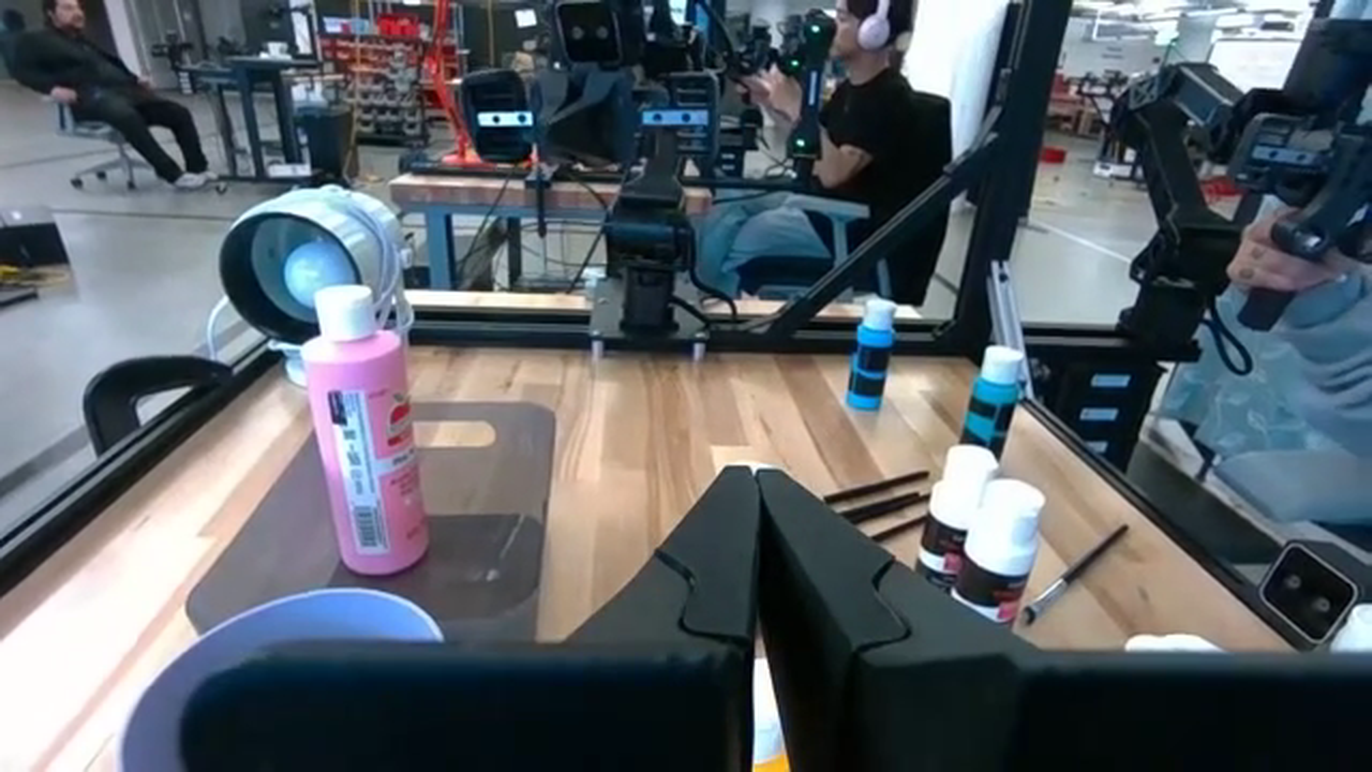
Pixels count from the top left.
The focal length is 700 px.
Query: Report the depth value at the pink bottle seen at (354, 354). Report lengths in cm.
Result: Roughly 35.4 cm from the viewpoint.
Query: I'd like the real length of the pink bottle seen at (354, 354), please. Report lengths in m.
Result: close to 0.168 m
